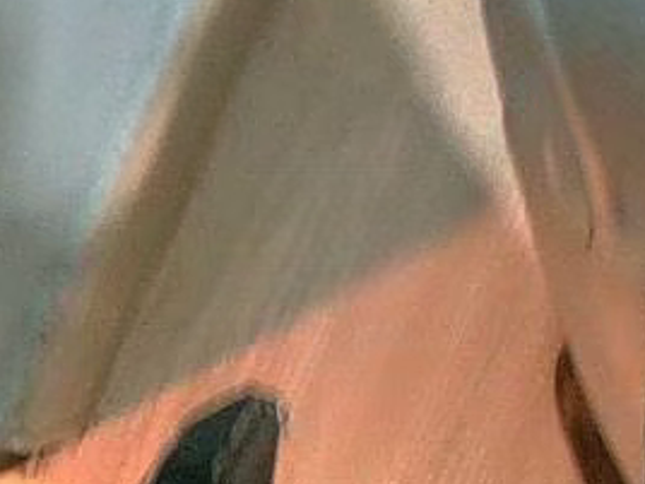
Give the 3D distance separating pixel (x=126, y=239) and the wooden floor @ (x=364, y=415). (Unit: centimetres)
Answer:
16.4
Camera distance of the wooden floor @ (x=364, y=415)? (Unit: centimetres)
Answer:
55.2
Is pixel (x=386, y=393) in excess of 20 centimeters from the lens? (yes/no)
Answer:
Yes.
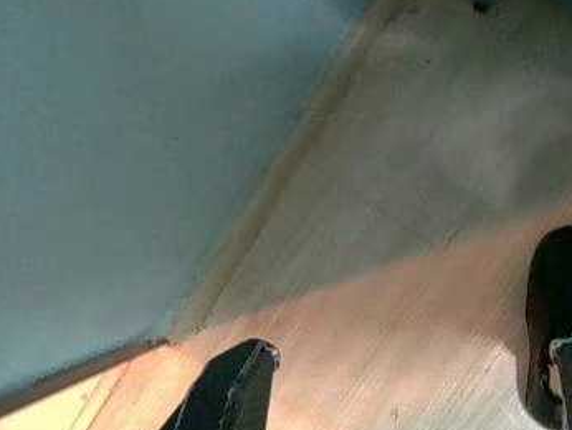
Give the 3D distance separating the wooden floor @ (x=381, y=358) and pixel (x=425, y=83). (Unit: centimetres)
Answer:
27.0
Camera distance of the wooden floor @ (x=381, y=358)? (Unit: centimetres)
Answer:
64.5
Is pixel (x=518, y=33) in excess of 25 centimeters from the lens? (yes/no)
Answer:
Yes.
